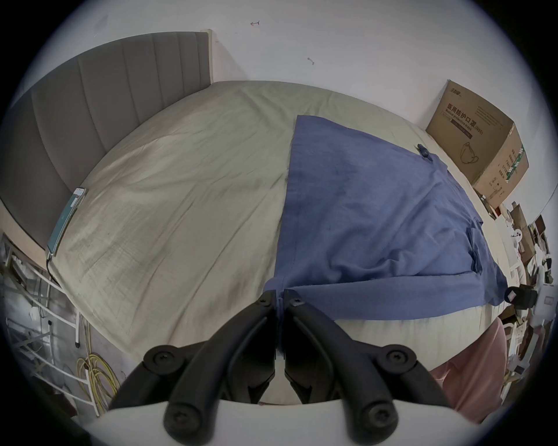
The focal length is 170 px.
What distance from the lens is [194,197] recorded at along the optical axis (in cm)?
19.7

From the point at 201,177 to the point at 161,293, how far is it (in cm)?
16.6

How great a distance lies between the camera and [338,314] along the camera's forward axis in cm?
12.2

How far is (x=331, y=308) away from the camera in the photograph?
4.86 inches

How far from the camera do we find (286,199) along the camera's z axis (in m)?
0.210

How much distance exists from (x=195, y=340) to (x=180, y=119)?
0.509 metres

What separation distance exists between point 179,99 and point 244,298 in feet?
2.752

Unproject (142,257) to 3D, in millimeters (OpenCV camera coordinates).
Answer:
(-154, 38, 142)

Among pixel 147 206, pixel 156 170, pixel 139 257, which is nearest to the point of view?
pixel 139 257

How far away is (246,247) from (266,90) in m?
0.701

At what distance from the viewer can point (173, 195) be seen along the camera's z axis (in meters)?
0.197

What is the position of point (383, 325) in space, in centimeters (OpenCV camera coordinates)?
(10.6, 10.4, 12.5)

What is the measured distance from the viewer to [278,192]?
0.215 m

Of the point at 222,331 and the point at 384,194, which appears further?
the point at 384,194

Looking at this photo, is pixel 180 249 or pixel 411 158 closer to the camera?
pixel 180 249

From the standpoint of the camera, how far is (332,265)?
0.507 feet

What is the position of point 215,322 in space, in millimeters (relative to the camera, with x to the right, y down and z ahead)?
(-55, 85, 120)

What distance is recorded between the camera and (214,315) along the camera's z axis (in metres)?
0.123

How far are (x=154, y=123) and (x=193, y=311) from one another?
0.540m

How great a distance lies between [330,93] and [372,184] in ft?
2.596

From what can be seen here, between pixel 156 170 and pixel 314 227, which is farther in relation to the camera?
pixel 156 170

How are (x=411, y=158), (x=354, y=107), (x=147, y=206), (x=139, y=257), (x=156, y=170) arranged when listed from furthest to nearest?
(x=354, y=107) > (x=411, y=158) > (x=156, y=170) > (x=147, y=206) > (x=139, y=257)

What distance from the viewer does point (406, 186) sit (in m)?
0.251
